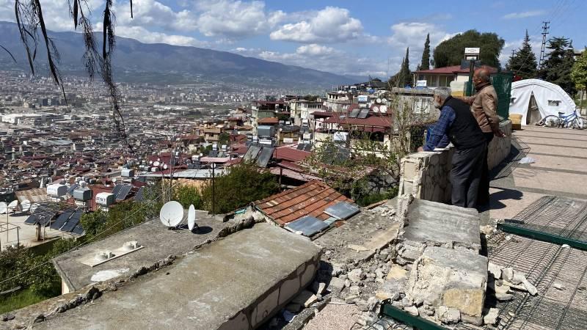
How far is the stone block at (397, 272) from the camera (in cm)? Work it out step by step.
Edges: (387, 273), (406, 273)
Real span ≈ 22.6 cm
Span in pixels = 406 - 387 = 19 px
Focal length ≈ 450 px
Distance from the camera = focal length · real span / span in pixels = 450 · 22.6 / 19 = 535.3 cm
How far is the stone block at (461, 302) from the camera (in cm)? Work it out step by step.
Edges: (441, 298), (484, 303)
Real span ≈ 39.7 cm
Span in pixels = √((484 - 441)² + (303 - 298)²) = 43 px
Distance from the camera = focal length · real span / span in pixels = 450 · 39.7 / 43 = 415.5 cm
